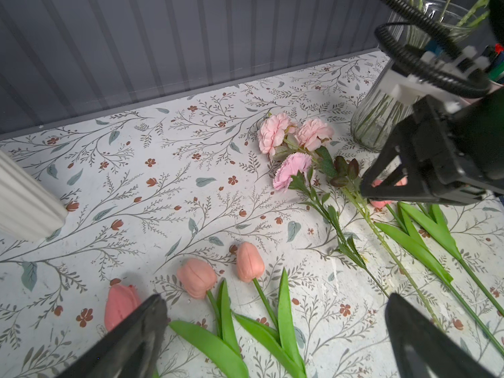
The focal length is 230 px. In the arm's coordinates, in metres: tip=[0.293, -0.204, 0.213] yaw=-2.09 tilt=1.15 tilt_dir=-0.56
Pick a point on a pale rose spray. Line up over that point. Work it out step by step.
Pale rose spray: pixel (313, 133)
Where the gripper would land: (259, 346)
Gap right in the image ≈ 0.080 m
Gap up in the image ≈ 0.269 m
Image right, in the arm's axes = (cos(yaw), sin(yaw)) = (cos(-2.09), sin(-2.09)) = (-0.496, -0.868)
Image up, in the arm's axes = (-sin(yaw), cos(yaw)) = (0.868, -0.496)
Move = gap right × image right + gap up × image up = 0.080 × (-0.496, -0.868) + 0.269 × (0.868, -0.496) = (0.194, -0.203) m
Target = tip + move = (0.293, -0.204) + (0.194, -0.203) = (0.487, -0.407) m
Length of the move = √(0.194² + (-0.203)²) = 0.281 m
Lined up before moving (within 0.02 m)? 0.281 ≥ 0.02, so no
